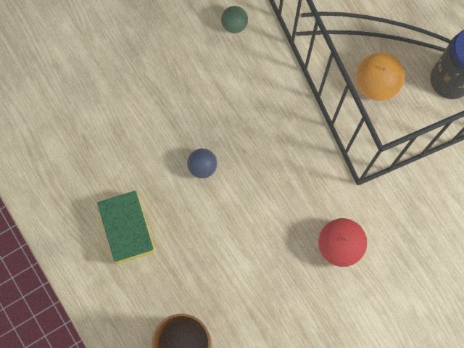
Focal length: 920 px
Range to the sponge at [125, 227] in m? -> about 1.27 metres
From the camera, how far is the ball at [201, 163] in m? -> about 1.28 metres
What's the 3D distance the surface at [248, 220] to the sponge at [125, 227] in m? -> about 0.17 metres
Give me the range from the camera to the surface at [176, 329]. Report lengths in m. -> about 1.27 metres
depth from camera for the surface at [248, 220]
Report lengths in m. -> about 1.31 metres
